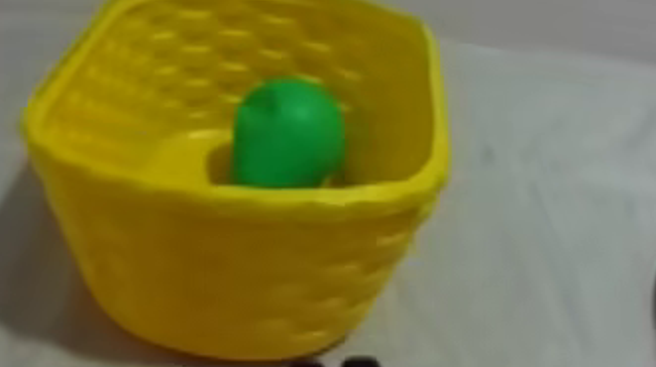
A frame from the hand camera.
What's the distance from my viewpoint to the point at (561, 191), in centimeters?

That's 53.1 centimeters.

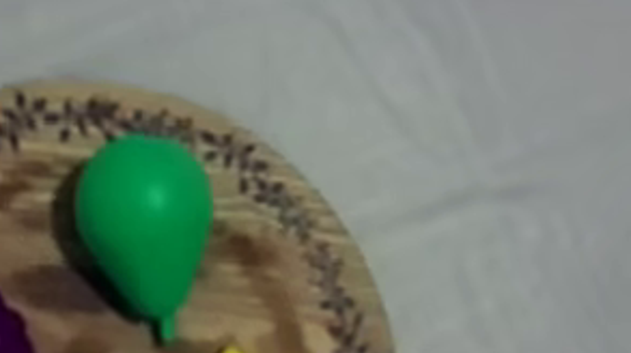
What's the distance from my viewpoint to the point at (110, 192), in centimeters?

That's 36.6 centimeters.

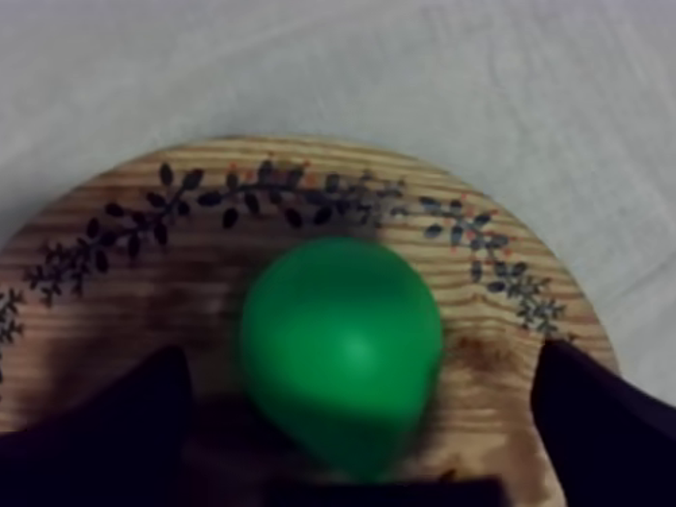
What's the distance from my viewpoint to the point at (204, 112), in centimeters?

That's 20.3 centimeters.

